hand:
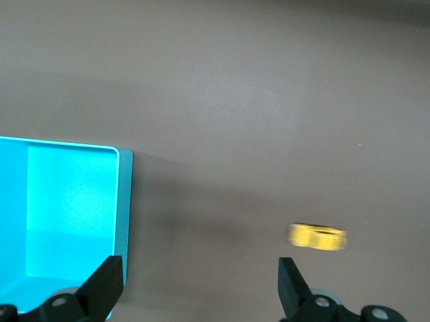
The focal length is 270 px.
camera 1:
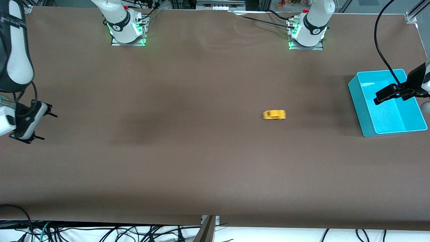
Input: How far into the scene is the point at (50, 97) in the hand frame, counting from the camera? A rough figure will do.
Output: 22 inches.
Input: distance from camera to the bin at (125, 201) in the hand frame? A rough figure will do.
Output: 21 inches.
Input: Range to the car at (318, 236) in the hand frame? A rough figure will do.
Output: 22 inches.
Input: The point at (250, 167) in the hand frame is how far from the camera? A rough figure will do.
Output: 22 inches.
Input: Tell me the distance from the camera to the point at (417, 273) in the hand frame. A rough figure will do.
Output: 23 inches.
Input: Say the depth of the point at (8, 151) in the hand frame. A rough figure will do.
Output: 20 inches.
